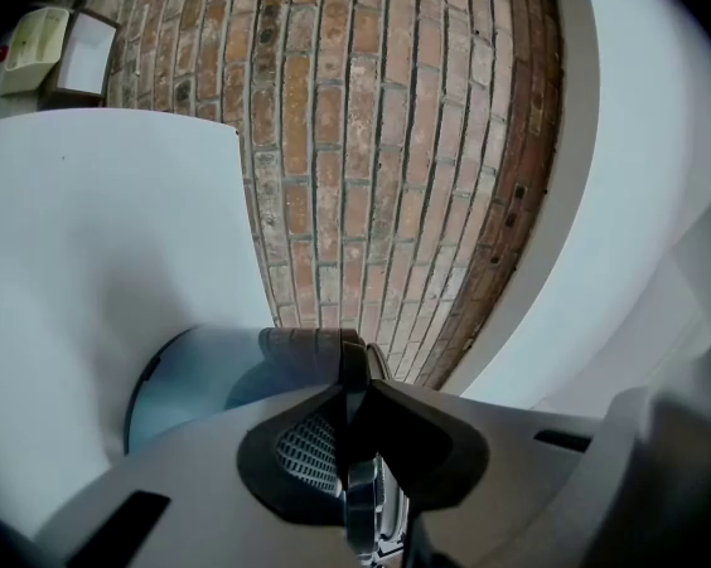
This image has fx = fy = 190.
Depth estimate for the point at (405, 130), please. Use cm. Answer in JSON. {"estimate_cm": 29.8}
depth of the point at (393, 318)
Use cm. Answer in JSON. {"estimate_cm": 55.6}
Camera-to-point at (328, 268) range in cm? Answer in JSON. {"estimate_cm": 44.7}
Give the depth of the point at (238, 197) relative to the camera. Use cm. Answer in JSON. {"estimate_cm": 30.4}
